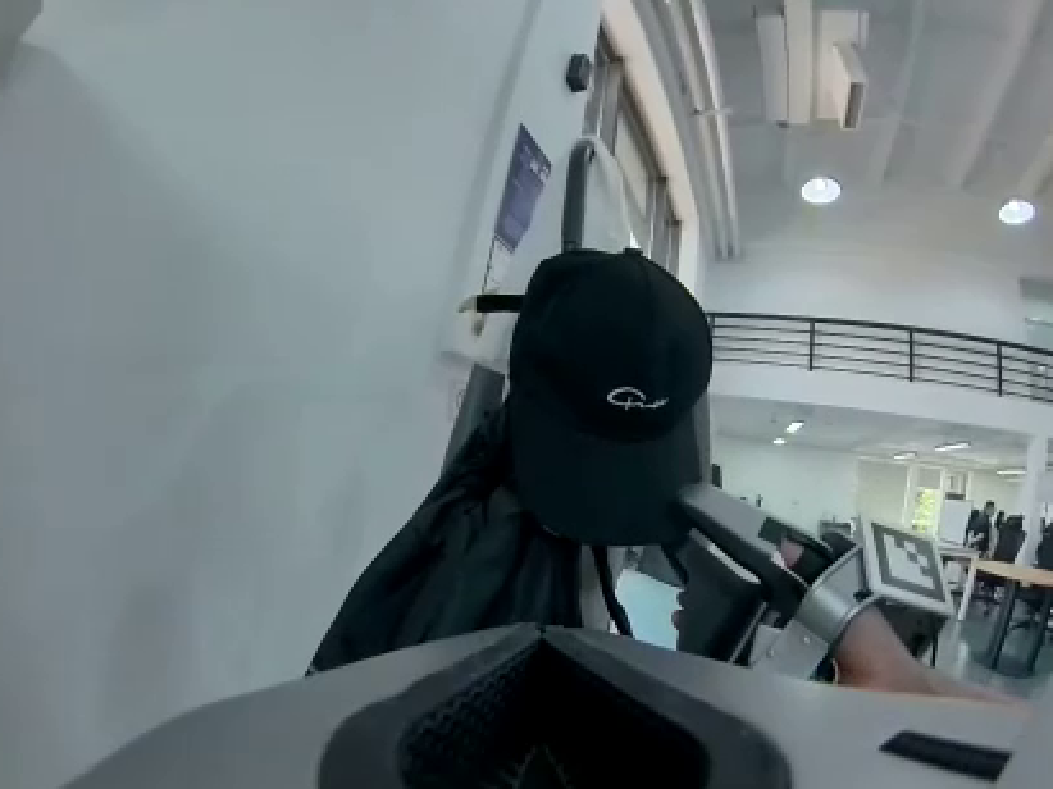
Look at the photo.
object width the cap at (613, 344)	6.0 inches
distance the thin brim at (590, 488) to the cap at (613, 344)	4.3 inches
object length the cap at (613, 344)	9.0 inches
